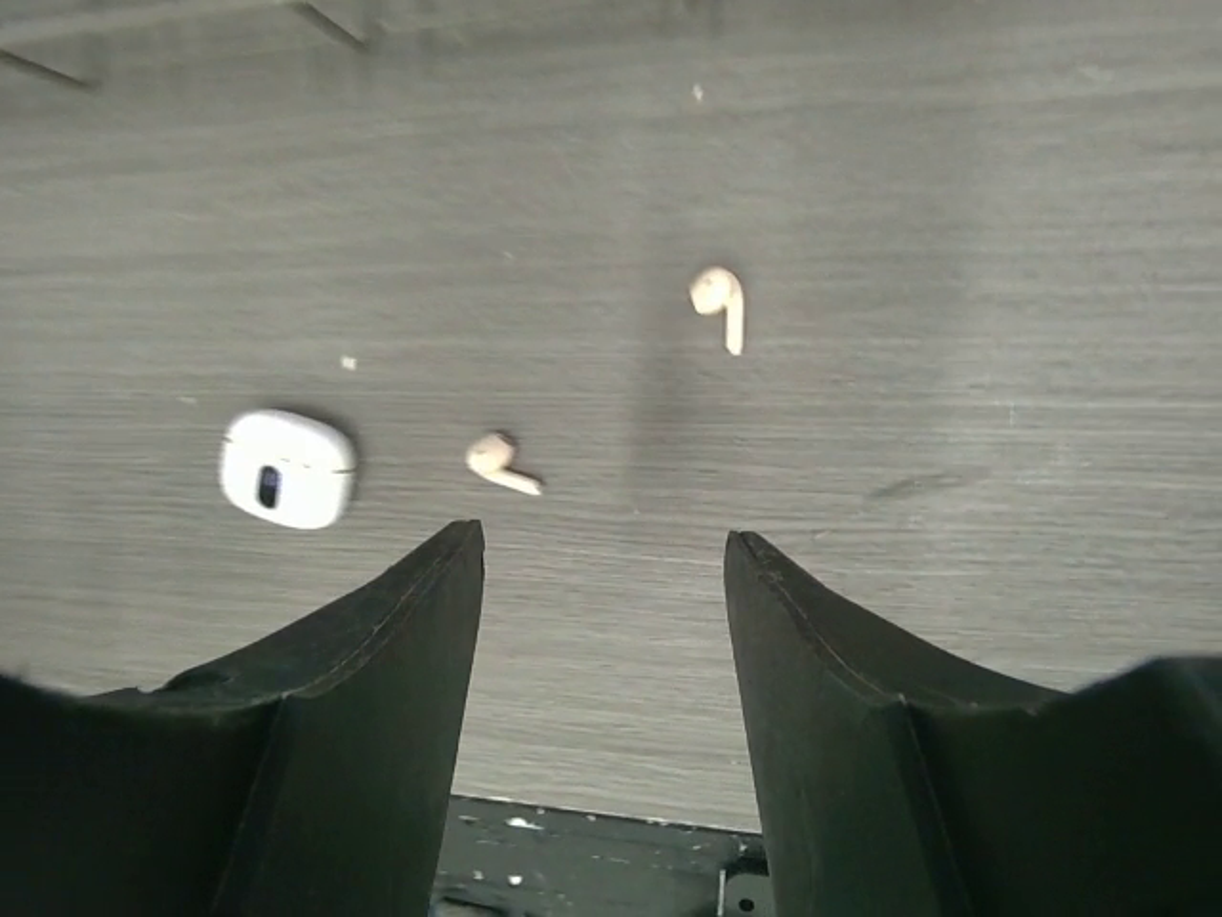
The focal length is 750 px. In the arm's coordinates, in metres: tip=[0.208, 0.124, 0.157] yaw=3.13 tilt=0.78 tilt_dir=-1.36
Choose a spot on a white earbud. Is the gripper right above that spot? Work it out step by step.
White earbud: pixel (489, 457)
Spot straight below the gripper: (686, 462)
Error right in the picture ≈ -0.075 m
Error up in the picture ≈ 0.001 m
Picture right, in the arm's axes = (cos(yaw), sin(yaw)) = (cos(3.13), sin(3.13)) = (-1.000, 0.012)
Picture up, in the arm's axes = (-sin(yaw), cos(yaw)) = (-0.012, -1.000)
Move = error right · picture right + error up · picture up = -0.075 · (-1.000, 0.012) + 0.001 · (-0.012, -1.000) = (0.075, -0.002) m
Target = tip + move = (0.208, 0.124) + (0.075, -0.002) = (0.283, 0.122) m
Length of the move = √(0.075² + (-0.002)²) = 0.075 m
Lined up (within 0.02 m)? 0.075 ≥ 0.02, so no
